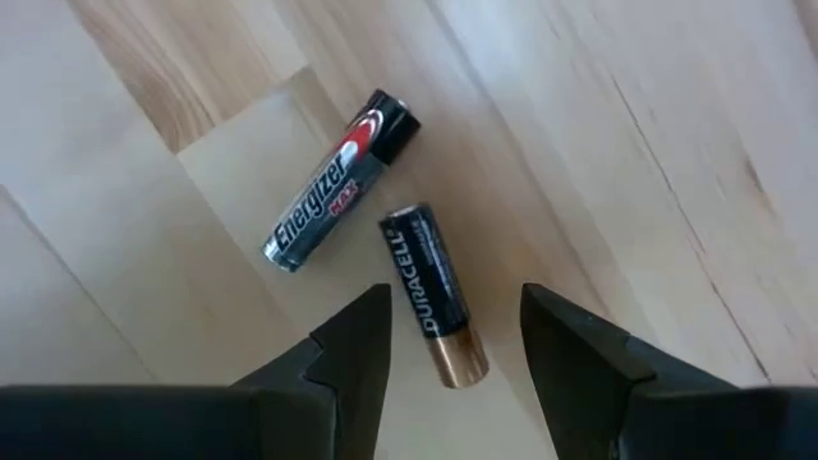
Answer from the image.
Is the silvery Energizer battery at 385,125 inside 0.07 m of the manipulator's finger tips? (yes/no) yes
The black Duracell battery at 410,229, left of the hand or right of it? left
